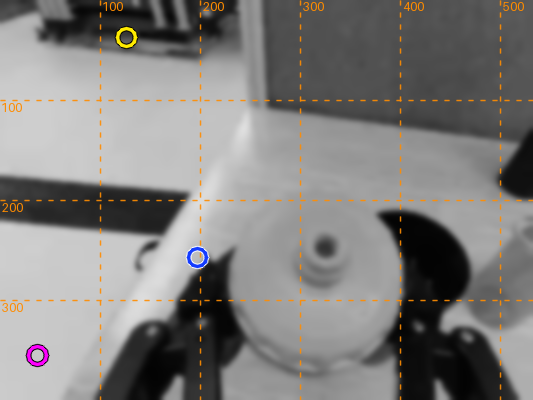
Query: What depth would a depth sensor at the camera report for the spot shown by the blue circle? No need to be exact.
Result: 0.42 m.
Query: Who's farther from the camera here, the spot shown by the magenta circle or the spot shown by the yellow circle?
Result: The spot shown by the yellow circle.
